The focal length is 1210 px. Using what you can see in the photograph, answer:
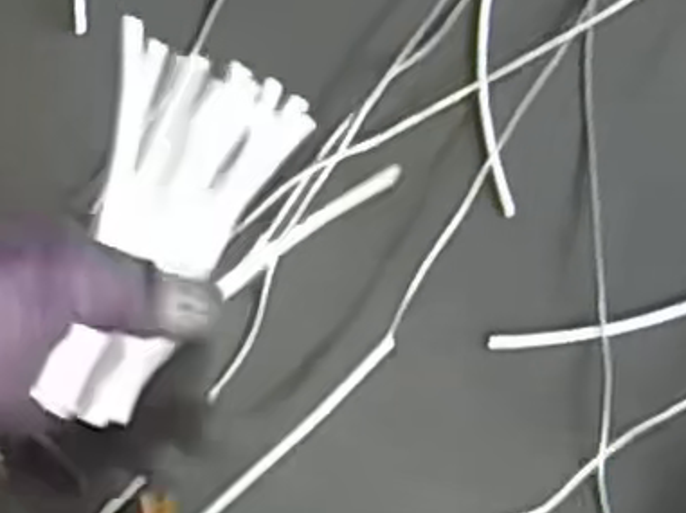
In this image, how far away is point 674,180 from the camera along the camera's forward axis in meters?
0.58

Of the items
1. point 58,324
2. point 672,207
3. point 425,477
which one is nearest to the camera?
point 58,324

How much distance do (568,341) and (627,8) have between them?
16.6cm

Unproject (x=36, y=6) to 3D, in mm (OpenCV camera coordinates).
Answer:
(-146, -120, 579)

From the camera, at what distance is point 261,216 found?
539 mm

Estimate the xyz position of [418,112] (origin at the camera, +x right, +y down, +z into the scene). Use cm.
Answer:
(3.3, -6.5, 57.6)

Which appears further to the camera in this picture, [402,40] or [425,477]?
[402,40]

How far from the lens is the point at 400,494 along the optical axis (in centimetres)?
52.3

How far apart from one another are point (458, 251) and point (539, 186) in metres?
0.05

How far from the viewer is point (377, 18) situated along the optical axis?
598mm

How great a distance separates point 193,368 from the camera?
40.5cm

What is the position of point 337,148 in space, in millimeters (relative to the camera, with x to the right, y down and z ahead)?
(-3, -49, 563)

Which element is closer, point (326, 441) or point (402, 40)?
point (326, 441)

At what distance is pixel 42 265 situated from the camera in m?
0.37

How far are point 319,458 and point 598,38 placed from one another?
238 mm

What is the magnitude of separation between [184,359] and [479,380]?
0.583 ft

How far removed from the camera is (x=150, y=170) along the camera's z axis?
1.396 ft

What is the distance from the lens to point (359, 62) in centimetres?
58.7

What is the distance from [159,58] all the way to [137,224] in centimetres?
5.9

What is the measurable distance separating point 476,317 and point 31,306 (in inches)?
9.40

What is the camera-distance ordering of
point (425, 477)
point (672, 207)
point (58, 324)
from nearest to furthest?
point (58, 324) → point (425, 477) → point (672, 207)

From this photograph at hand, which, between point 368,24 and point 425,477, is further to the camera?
point 368,24

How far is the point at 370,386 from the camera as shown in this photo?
0.53 meters
